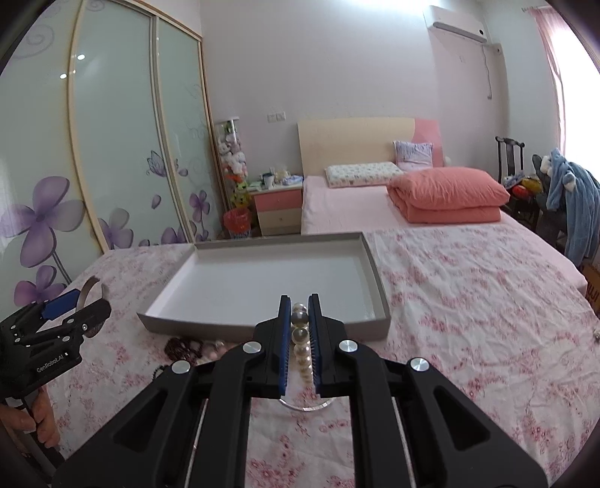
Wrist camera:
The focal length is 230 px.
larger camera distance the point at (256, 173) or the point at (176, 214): point at (256, 173)
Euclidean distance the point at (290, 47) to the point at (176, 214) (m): 1.9
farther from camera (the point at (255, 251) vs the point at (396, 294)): point at (255, 251)
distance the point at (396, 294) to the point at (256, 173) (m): 2.2
